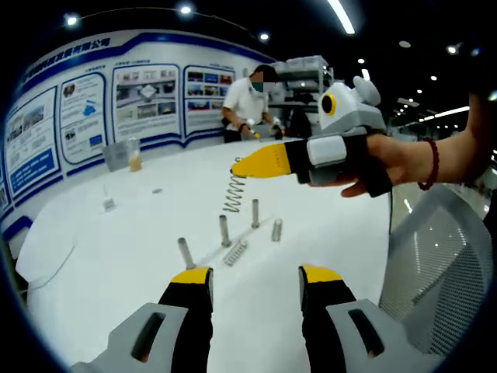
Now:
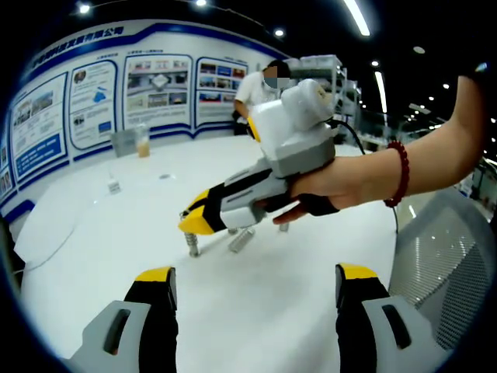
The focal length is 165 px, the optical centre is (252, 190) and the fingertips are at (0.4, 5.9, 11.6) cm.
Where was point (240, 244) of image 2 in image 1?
[234, 257]
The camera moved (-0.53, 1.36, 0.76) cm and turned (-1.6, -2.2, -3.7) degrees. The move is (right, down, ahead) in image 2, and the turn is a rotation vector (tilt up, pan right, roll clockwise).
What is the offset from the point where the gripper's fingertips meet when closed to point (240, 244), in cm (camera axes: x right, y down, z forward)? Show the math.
Match in image 1: (234, 257)
Lens distortion: small
Without the rotation = (234, 257) rotated by (1.6, 2.2, 3.7) degrees = (236, 250)
Shift in y = 250 − 244 = 6 px, too small to triangulate
Depth ≈ 23.1 cm
Right of the camera ≈ -1.8 cm
Down from the camera ≈ 7.8 cm
Offset = (right, down, depth) − fingertips = (-1.8, 7.8, 23.1) − (0.4, 5.9, 11.6) = (-2.2, 1.9, 11.5) cm
If I closed now, would that point be between the fingertips? no
